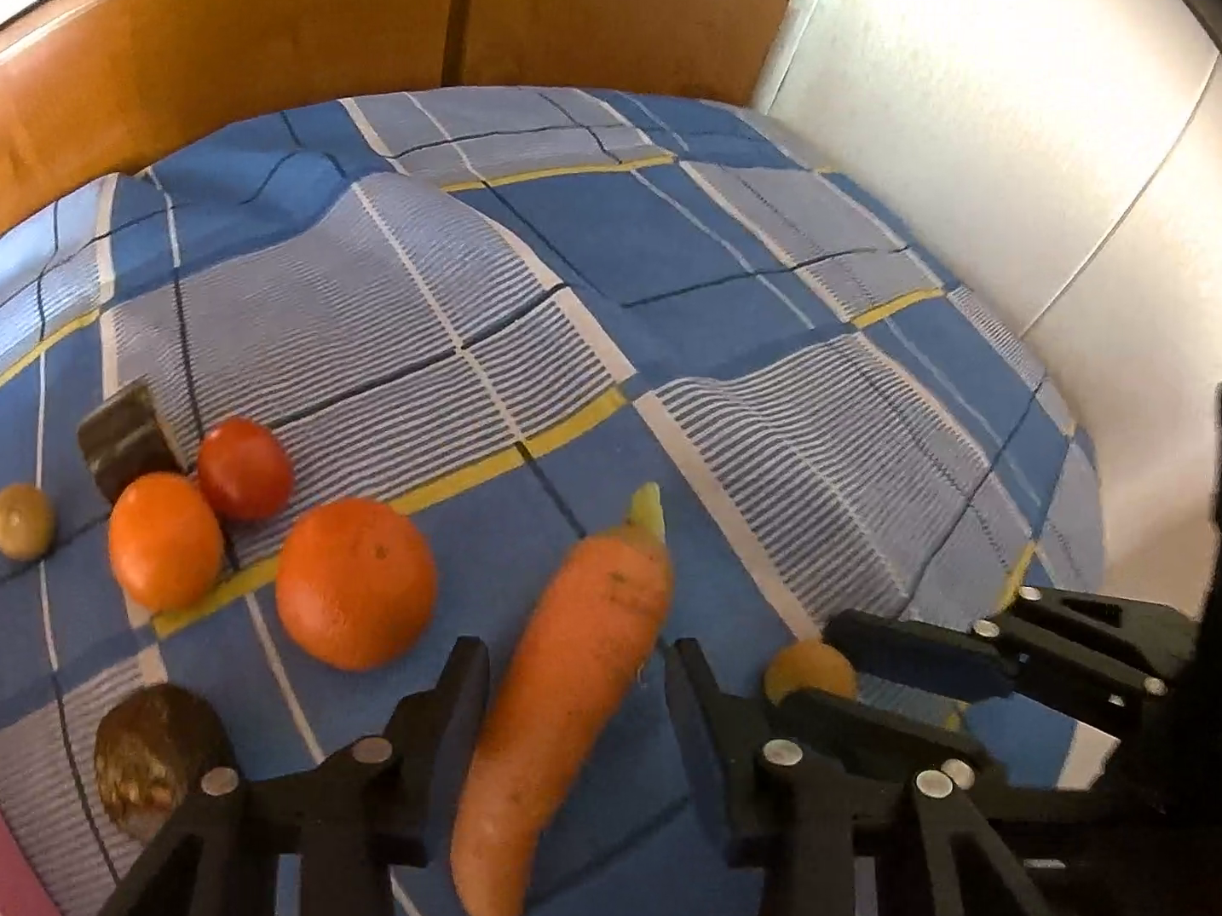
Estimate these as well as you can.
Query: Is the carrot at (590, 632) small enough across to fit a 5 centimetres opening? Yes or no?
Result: yes
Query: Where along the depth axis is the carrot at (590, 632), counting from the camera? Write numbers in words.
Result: eleven centimetres
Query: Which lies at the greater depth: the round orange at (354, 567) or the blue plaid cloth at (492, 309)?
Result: the blue plaid cloth
